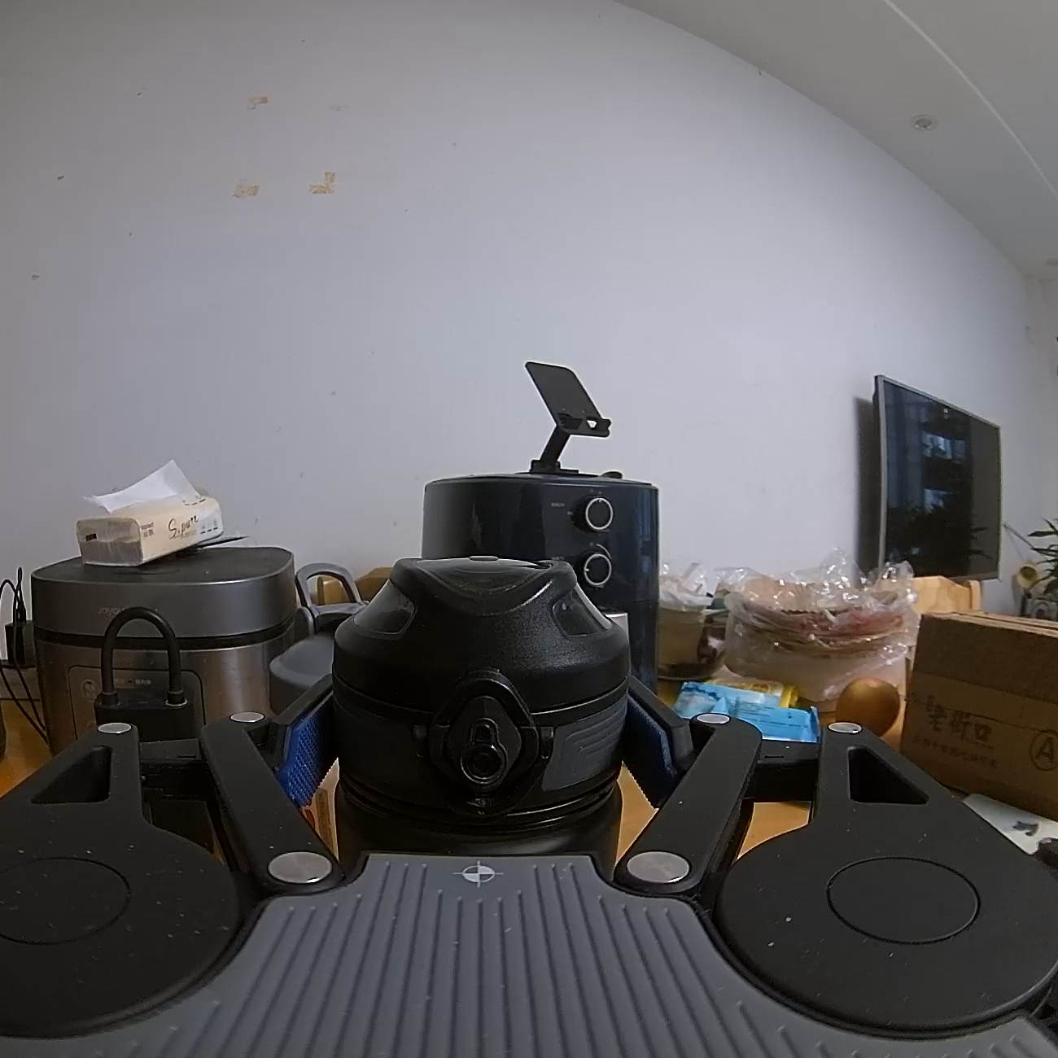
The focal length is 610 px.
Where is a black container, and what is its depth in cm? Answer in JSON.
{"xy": [479, 681], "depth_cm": 9.7}
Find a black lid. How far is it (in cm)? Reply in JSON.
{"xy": [443, 618], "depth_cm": 10.3}
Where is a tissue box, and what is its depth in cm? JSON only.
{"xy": [136, 534], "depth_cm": 43.8}
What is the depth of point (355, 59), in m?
0.878
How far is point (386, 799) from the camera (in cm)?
10.7
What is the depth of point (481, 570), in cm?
11.2
